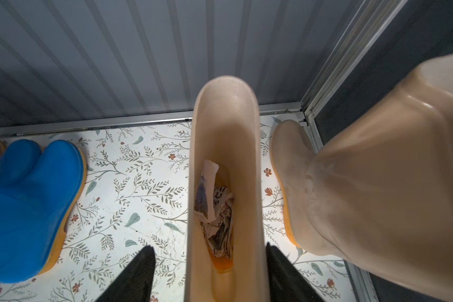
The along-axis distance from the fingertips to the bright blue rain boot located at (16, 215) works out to 0.132 m.
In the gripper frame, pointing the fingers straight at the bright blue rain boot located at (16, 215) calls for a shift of 0.289 m left and 0.104 m down.
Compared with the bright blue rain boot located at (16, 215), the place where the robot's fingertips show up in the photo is lower.
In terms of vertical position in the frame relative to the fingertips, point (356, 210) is further up.
